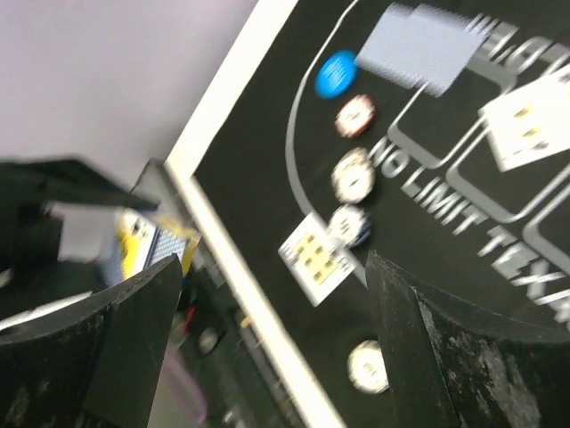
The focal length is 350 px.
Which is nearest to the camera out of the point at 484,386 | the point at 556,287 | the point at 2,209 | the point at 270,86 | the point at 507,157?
the point at 484,386

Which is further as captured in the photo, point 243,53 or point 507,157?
point 243,53

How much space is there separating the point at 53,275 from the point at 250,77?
1.256 ft

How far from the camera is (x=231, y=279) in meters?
0.49

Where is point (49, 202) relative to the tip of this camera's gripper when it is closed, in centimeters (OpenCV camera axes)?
(-15.8, -2.9, 9.0)

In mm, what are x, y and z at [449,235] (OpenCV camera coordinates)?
(144, 18, 309)

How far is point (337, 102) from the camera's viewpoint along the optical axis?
16.17 inches

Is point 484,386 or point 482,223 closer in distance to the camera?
point 484,386

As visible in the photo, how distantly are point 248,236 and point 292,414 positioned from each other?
0.22m

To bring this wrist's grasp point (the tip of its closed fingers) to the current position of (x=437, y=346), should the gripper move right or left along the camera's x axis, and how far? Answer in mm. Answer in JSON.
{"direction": "right", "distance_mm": 41}

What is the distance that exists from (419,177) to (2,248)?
34.3 centimetres

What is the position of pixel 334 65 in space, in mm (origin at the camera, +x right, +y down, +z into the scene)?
(56, -179, 415)

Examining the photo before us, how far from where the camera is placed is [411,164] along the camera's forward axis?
34.1 cm

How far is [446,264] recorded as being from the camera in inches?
12.08

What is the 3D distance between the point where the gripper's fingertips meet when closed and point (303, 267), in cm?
26.4

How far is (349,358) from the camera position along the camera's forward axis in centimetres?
35.4

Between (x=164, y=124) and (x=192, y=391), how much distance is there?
461 mm

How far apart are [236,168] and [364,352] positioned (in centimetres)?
31.4

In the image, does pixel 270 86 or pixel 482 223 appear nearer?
pixel 482 223

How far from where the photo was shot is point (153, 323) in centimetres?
11.7

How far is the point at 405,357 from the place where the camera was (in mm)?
101

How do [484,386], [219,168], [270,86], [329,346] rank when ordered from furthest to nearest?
[219,168] > [270,86] > [329,346] > [484,386]

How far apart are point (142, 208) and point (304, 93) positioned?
27.3 centimetres

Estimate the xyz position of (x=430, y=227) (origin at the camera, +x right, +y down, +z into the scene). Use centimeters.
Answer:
(13.2, 1.1, 32.1)

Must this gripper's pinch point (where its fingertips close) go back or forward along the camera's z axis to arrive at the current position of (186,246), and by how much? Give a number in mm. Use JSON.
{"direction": "forward", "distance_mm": 86}

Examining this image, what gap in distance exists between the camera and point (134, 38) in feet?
1.74

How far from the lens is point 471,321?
0.253 ft
